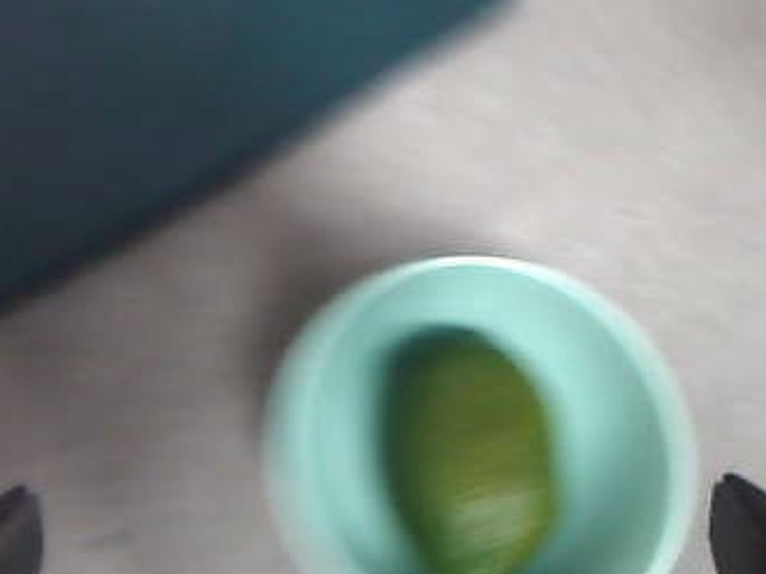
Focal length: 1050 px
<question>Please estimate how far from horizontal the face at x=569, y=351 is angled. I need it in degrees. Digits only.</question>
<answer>60</answer>
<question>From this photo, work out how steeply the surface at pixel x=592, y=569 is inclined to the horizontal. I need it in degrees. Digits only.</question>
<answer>62</answer>
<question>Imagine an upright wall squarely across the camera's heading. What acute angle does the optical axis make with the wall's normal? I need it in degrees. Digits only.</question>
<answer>71</answer>
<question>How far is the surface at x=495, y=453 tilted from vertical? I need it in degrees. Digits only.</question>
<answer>87</answer>
